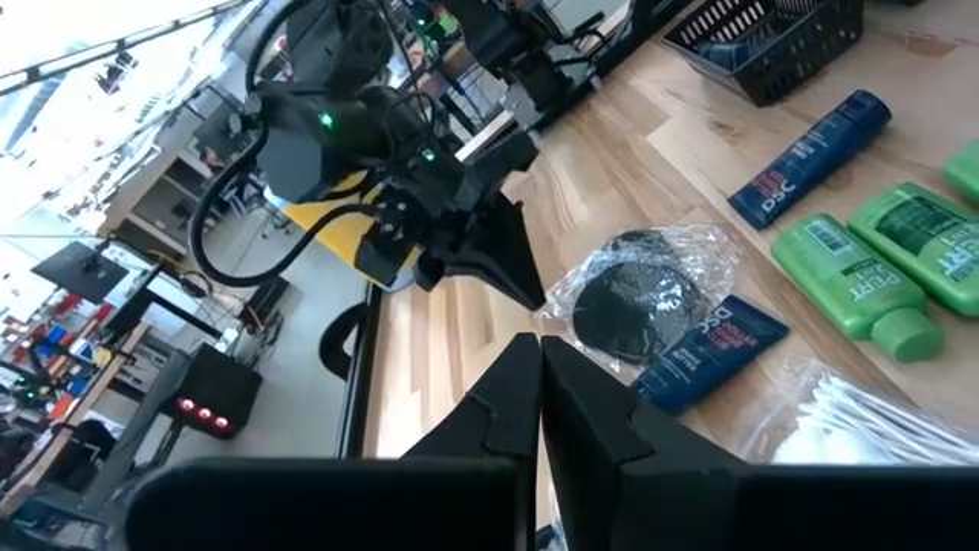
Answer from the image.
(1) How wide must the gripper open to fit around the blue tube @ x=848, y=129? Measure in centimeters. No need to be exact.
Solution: 3
